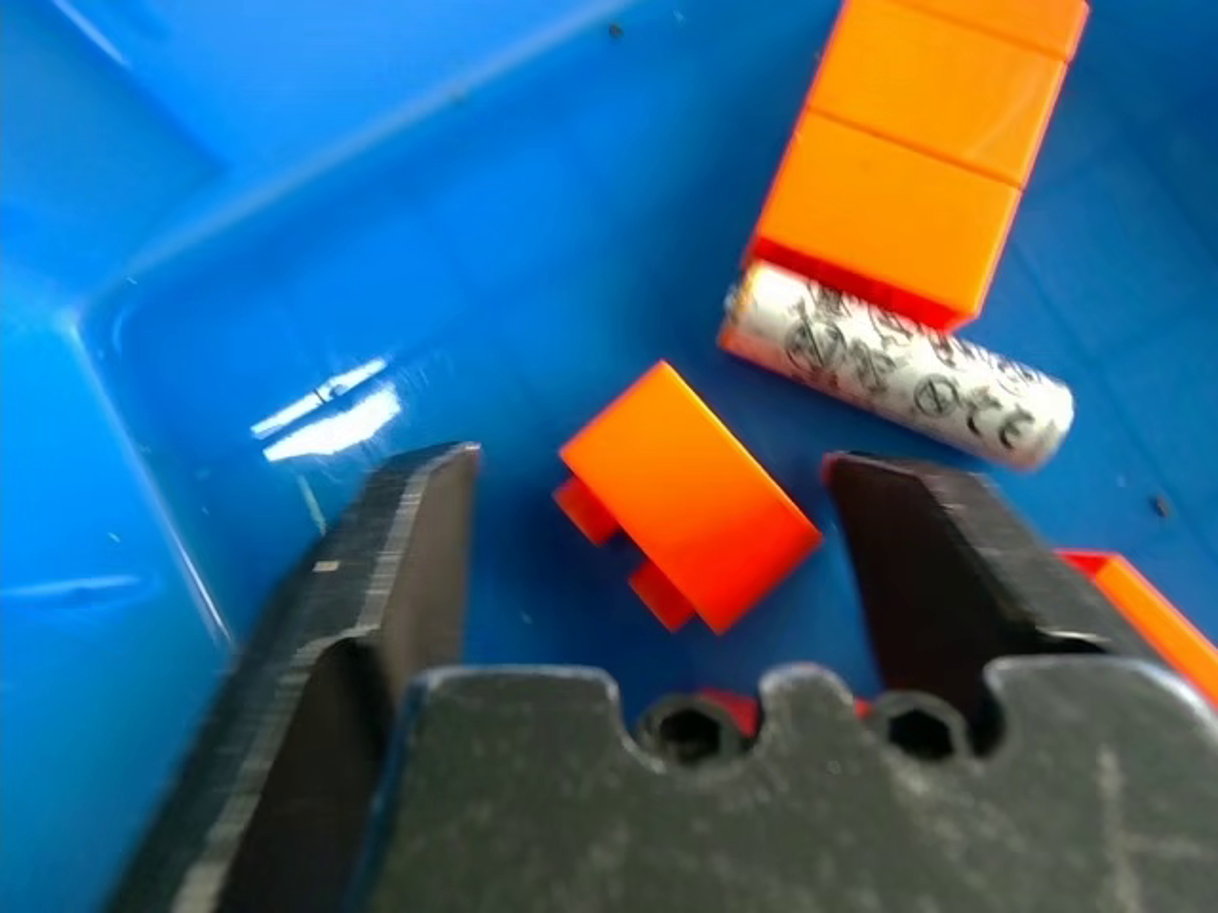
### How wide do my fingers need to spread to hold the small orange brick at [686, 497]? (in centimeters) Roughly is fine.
Approx. 2 cm.

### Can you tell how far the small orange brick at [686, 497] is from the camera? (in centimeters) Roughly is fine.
Approx. 10 cm.

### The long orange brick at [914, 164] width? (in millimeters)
Approx. 21 mm.

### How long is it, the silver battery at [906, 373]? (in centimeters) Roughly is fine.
Approx. 5 cm.

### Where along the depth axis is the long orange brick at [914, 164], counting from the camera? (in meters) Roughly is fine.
Approx. 0.10 m.

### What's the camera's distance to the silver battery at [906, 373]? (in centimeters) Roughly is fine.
Approx. 10 cm.

